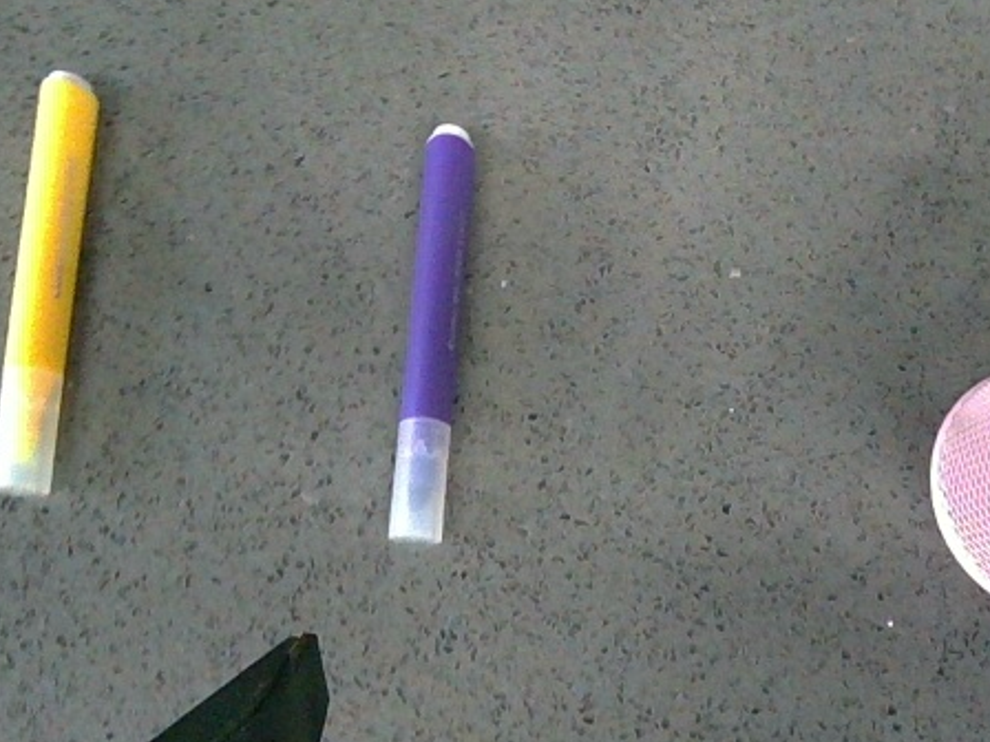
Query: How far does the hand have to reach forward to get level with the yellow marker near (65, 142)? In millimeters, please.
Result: 202 millimeters along the approach axis.
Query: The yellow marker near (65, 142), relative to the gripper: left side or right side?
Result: From what I can see, left.
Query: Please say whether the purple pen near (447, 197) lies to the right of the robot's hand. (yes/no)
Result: No.
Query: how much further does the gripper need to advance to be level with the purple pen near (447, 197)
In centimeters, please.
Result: Something like 20.1 centimeters.
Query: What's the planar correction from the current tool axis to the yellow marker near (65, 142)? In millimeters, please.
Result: You'd move 167 millimeters left and 28 millimeters up.
